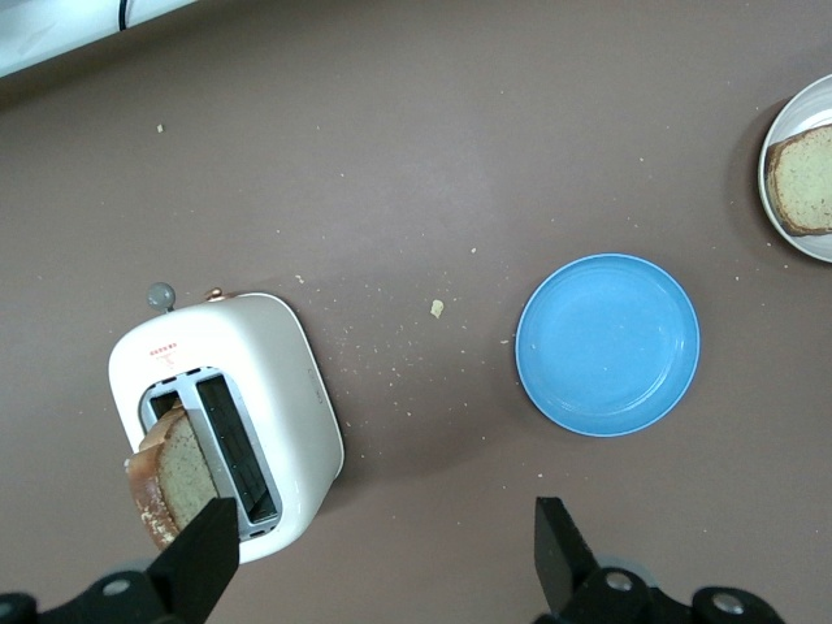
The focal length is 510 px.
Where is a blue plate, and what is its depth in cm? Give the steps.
Location: (607, 332)
Edge pixels: (516, 345), (698, 345)
Apparent size = 698 − 516 = 182 px
Actual size ≈ 19.5 cm
Distance = focal length × actual size ÷ apparent size = 510 × 19.5 ÷ 182 = 54.6 cm
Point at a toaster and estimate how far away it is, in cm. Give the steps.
Location: (229, 356)
Edge pixels: (186, 307), (278, 549)
Apparent size = √((278 − 186)² + (549 − 307)²) = 259 px
Actual size ≈ 21.4 cm
Distance = focal length × actual size ÷ apparent size = 510 × 21.4 ÷ 259 = 42.1 cm
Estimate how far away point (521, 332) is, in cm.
54.7
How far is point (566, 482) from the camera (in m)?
0.577
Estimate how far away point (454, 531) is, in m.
0.584
